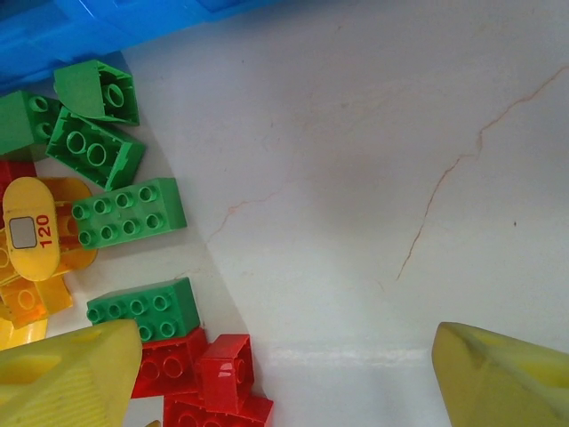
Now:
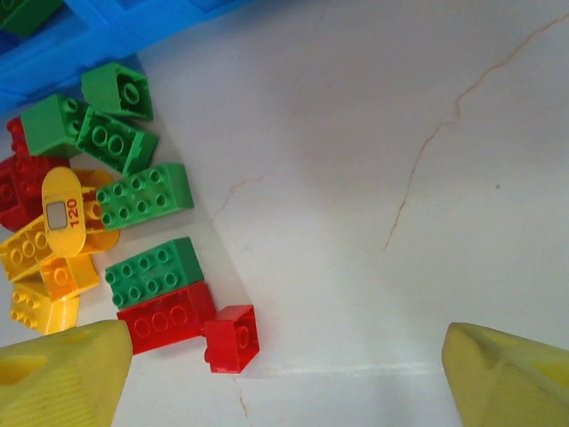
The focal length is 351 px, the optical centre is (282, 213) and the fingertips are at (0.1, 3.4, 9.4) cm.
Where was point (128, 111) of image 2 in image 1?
[113, 117]
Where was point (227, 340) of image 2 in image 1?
[224, 377]
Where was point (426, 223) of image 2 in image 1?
[440, 256]
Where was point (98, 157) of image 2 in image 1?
[74, 168]
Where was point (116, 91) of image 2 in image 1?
[98, 93]
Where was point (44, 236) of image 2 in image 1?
[6, 253]
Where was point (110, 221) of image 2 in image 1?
[89, 241]
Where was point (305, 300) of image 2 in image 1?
[308, 330]
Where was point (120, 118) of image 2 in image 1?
[102, 124]
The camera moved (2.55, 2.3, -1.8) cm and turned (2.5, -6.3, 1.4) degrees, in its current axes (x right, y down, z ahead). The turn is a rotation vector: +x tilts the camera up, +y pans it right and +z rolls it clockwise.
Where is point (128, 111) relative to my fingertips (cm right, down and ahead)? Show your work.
In image 1: (113, 117)
Lens distortion: small
Corrected for the turn = (113, 117) rotated by (-2.5, 6.3, -1.4) degrees = (158, 141)
Disparity in x = 158 - 128 = 30 px
Pixels from centre = 158 - 282 = -124 px
Depth = (focal length * move right - pixels from centre * move ahead) / disparity = (351 * 2.55 - (-124) * (-1.8)) / 30 = (895.05 - 223.2) / 30 = 671.85 / 30 = 22.4 cm
Right of the camera ~ -10.0 cm
Down from the camera ~ -6.6 cm
Offset = (right, down, depth) - fingertips = (-10.0, -6.6, 22.4) - (0.1, 3.4, 9.4) = (-10.1, -10.0, 13.0) cm
If I closed now, would that point be between the fingertips? no
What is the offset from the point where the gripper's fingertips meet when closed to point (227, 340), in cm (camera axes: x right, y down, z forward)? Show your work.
In image 1: (224, 377)
Lens distortion: small
Corrected for the turn = (224, 377) rotated by (-2.5, 6.3, -1.4) degrees = (267, 395)
Disparity in y = 395 - 340 = 55 px
Pixels from centre = 395 - 213 = 182 px
Depth = (focal length * move down - pixels from centre * move ahead) / disparity = (351 * 2.3 - 182 * (-1.8)) / 55 = (807.3 - (-327.6)) / 55 = 1134.9 / 55 = 20.6 cm
Right of the camera = (x - centre x) * depth / focal length = (227 - 282) * 20.6 / 351 = -3.2 cm
Down from the camera = (y - centre y) * depth / focal length = (340 - 213) * 20.6 / 351 = 7.5 cm
Offset = (right, down, depth) - fingertips = (-3.2, 7.5, 20.6) - (0.1, 3.4, 9.4) = (-3.3, 4.1, 11.2) cm
If I closed now, would that point be between the fingertips? no
